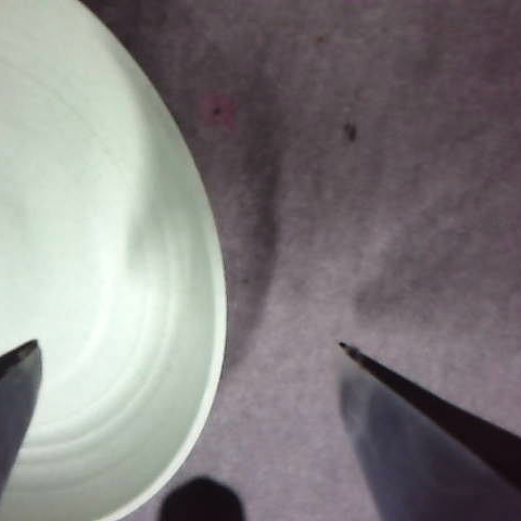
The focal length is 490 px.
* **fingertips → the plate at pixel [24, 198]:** 8 cm
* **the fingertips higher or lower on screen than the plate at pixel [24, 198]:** lower
